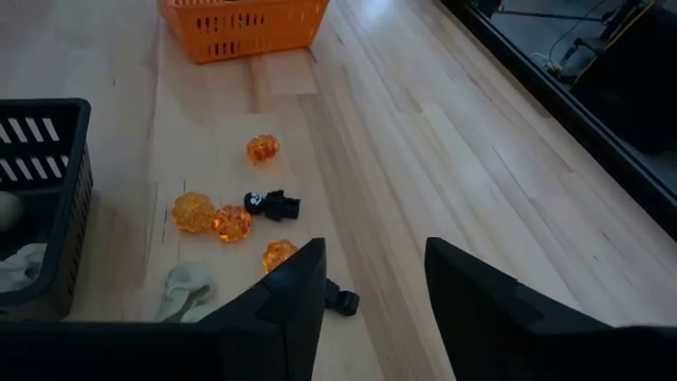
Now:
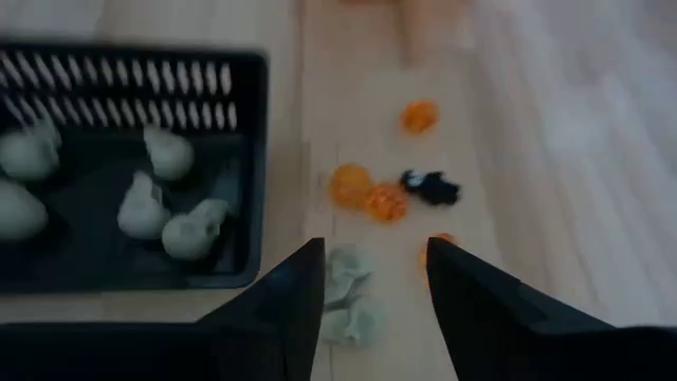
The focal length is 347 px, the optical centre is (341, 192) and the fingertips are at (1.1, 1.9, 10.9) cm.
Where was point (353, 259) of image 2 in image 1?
[186, 274]
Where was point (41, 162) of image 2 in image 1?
out of view
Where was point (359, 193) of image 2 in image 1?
[198, 217]
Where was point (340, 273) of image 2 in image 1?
[172, 289]
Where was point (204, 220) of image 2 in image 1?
[24, 264]
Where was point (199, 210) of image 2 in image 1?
[17, 255]
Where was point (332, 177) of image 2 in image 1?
[173, 207]
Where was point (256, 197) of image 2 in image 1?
[57, 217]
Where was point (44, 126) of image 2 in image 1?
out of view
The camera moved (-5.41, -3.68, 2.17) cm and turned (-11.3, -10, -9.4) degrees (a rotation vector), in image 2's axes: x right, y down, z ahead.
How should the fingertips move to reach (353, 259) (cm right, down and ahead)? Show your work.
Same point in image 1: (186, 274)
Lens distortion: small
Corrected for the turn = (186, 274) rotated by (11.3, 10, 9.4) degrees = (251, 182)
Parallax in x = 251 - 353 = -102 px
Pixels from centre = 251 - 341 = -90 px
Depth = (focal length · move right - pixels from centre · move ahead) / parallax = (347 · (-5.41) - (-90) · 2.17) / (-102) = (-1877.27 - (-195.3)) / (-102) = -1681.97 / (-102) = 16.5 cm
Right of the camera = (x - centre x) · depth / focal length = (353 - 341) · 16.5 / 347 = 0.6 cm
Down from the camera = (y - centre y) · depth / focal length = (259 - 192) · 16.5 / 347 = 3.2 cm
From the fingertips = (right, down, depth) - fingertips = (0.6, 3.2, 16.5) - (1.1, 1.9, 10.9) = (-0.5, 1.3, 5.6) cm
Between the fingers? no
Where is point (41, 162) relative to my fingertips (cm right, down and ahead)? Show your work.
Same point in image 1: out of view, so can't triangulate
Depth ≈ 16.7 cm
Right of the camera ≈ -14.7 cm
Down from the camera ≈ -1.5 cm
From the fingertips = (right, down, depth) - fingertips = (-14.7, -1.5, 16.7) - (1.1, 1.9, 10.9) = (-15.8, -3.4, 5.8) cm
Between the fingers? no
